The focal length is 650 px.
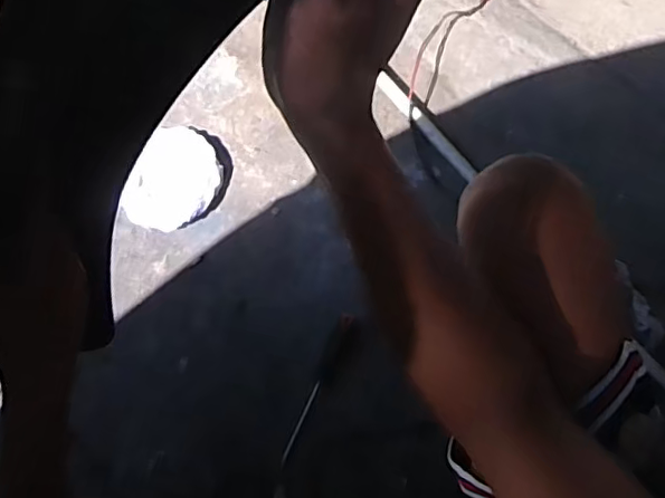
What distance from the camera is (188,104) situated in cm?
104.8

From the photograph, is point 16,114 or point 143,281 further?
point 143,281

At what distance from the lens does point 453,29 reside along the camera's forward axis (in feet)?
3.41

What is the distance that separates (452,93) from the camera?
1043mm

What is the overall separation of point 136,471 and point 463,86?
0.76 m

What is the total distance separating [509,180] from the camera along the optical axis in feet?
1.51

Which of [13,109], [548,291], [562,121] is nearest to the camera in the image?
[13,109]

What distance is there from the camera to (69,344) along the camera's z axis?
0.40m

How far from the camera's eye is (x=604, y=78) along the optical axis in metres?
0.97

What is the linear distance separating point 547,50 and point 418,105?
22.1 cm

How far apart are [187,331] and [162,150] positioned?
0.937 feet

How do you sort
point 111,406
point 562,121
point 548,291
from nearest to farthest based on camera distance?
point 548,291 < point 111,406 < point 562,121

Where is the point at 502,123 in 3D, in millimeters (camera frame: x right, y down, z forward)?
(271, -201, 1025)

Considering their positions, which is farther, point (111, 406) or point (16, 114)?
point (111, 406)

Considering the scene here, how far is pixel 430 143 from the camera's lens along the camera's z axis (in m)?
1.01

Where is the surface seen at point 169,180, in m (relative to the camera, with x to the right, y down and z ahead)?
(-0.250, -0.105, 0.993)

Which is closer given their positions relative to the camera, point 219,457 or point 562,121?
point 219,457

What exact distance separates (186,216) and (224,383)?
25.7 cm

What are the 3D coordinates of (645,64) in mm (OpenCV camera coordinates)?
(466, -275, 952)

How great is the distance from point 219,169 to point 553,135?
52.2 centimetres

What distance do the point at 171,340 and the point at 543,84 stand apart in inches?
27.20

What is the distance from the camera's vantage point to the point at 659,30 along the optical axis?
1.07 m

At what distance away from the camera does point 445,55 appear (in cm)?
104.4
